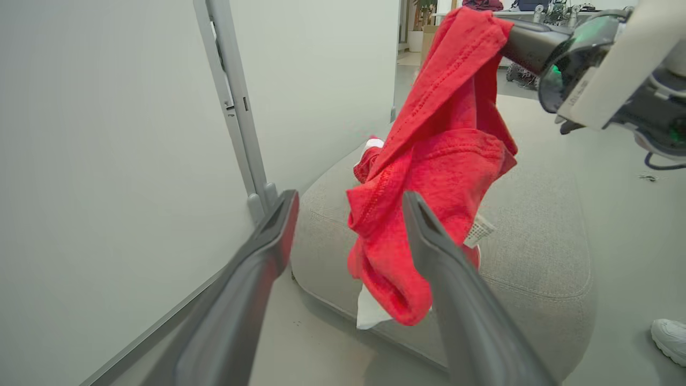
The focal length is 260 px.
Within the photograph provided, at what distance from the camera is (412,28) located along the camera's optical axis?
3.95 m

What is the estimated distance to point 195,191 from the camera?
2.058 ft

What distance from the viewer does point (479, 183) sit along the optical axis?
0.670 ft

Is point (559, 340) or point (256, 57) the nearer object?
point (559, 340)

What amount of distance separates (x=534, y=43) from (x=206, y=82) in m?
0.61

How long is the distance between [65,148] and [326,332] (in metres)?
0.65

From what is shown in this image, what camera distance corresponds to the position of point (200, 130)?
0.59m

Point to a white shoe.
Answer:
[666,337]

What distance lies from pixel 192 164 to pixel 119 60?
23.6 centimetres

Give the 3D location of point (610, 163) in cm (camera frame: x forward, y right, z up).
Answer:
(133.5, 144.3, 21.8)

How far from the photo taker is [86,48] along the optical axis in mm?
387

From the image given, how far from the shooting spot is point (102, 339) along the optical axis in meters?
0.52

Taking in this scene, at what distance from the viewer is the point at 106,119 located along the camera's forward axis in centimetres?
44.1

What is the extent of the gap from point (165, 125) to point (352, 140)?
0.76m

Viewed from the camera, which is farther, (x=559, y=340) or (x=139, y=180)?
(x=139, y=180)

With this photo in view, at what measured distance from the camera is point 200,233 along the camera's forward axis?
0.67 m

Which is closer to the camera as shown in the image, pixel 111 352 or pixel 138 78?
pixel 138 78

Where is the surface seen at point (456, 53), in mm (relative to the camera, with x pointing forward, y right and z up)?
(195, 86, 114)
